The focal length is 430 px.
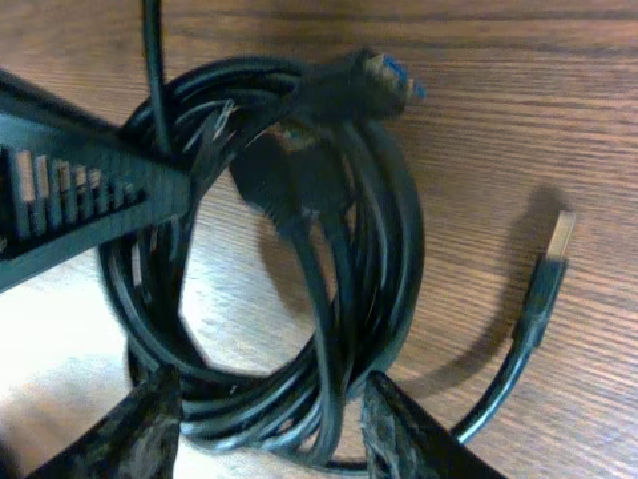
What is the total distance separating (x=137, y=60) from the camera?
0.225m

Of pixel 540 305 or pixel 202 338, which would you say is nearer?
pixel 540 305

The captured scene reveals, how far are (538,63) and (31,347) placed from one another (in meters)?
0.350

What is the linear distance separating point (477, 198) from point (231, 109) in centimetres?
8.6

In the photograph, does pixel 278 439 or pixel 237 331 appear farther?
pixel 237 331

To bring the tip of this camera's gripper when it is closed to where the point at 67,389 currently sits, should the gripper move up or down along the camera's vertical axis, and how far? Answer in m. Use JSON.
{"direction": "down", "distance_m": 0.068}

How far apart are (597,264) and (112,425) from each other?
13.3 cm

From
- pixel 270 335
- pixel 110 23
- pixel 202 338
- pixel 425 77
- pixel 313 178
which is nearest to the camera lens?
pixel 313 178

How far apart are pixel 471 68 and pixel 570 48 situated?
0.027 m

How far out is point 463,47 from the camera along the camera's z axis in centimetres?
14.7

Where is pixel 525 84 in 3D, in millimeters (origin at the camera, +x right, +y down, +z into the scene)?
(63, -48, 139)

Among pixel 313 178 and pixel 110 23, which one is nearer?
pixel 313 178

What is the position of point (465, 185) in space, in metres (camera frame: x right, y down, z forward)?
(0.048, -0.018, 0.149)

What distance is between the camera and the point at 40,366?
29.3 centimetres

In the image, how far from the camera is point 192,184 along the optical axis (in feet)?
0.493

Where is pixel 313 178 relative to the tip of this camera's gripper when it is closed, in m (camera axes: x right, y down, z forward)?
(0.008, -0.053, 0.035)

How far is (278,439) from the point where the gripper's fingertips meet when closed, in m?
0.061

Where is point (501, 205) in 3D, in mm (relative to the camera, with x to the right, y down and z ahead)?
(58, -11, 144)

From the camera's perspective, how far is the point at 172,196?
0.148m

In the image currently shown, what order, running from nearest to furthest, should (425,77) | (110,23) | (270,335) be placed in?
(425,77)
(270,335)
(110,23)

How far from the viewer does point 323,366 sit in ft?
0.427

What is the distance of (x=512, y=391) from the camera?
14.5cm

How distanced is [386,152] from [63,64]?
9.58 inches

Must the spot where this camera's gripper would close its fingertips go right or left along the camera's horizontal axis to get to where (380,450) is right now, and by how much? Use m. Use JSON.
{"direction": "right", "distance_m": 0.022}

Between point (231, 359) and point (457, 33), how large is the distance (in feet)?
0.535

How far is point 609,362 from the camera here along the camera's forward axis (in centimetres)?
13.3

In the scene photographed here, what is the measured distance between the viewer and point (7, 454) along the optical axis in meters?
0.327
